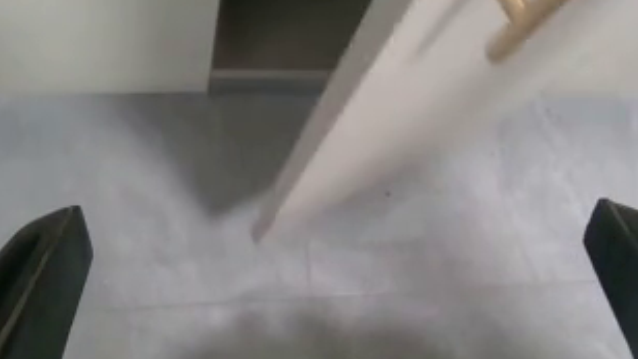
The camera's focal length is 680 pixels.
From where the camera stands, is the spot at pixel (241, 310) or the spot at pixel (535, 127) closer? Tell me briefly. The spot at pixel (241, 310), by the look of it.
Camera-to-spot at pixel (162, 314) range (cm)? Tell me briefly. Roughly 78.5 cm from the viewpoint.
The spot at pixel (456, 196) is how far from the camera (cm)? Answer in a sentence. Its depth is about 91.0 cm.
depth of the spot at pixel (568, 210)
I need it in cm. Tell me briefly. 94.5 cm or so.
